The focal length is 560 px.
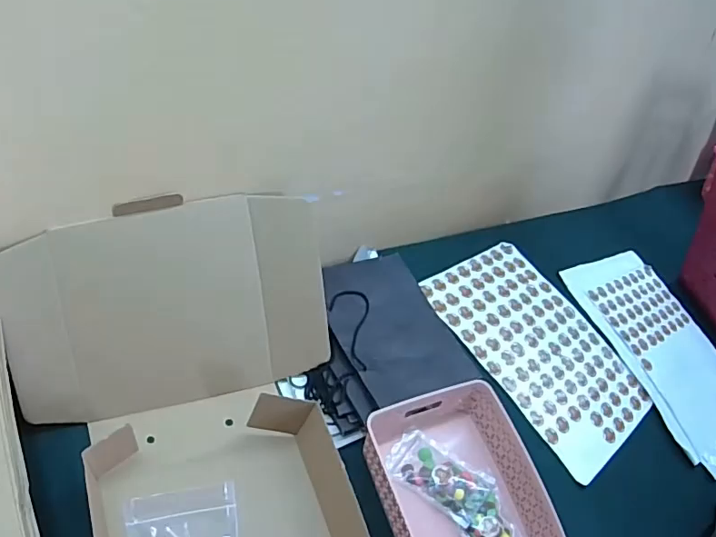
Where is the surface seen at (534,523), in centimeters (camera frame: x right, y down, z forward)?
(29.7, 36.7, 76.7)

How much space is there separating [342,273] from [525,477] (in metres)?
0.48

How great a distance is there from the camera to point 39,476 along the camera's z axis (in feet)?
2.14

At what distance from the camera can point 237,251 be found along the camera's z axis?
819 mm

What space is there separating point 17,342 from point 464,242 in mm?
895

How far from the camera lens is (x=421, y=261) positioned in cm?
110.5

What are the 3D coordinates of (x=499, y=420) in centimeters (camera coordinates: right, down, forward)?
(23.7, 22.9, 85.3)

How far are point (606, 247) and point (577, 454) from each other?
25.48 inches

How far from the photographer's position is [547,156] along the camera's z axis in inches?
45.13

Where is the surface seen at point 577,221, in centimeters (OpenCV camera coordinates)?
(57.7, -12.6, 135.9)

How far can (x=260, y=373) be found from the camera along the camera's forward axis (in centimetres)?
85.0

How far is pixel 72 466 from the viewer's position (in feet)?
2.25

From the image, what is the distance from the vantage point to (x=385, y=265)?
1.07 meters

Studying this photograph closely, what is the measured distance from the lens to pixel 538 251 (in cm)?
124.7

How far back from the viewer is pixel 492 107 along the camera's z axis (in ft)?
3.27

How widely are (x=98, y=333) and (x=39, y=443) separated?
0.19 meters
